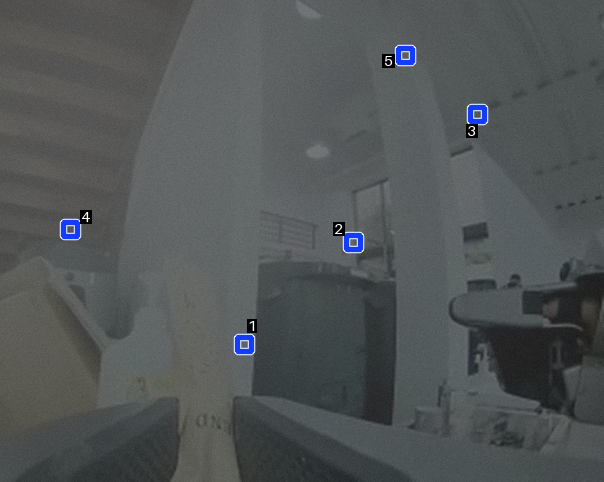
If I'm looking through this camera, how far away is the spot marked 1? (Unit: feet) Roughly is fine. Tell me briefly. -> The spot marked 1 sits about 3 ft away.
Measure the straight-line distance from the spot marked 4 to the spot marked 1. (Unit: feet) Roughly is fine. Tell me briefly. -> Best guess: 7 ft.
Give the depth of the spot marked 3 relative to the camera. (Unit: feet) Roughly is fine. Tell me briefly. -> Close to 9 ft.
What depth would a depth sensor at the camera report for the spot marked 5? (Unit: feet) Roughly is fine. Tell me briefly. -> It's roughly 5 ft from the lens.
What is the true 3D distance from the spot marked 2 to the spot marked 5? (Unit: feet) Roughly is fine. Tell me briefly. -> They're about 17 ft apart.
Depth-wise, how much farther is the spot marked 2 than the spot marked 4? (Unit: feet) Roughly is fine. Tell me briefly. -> Something like 15 ft.
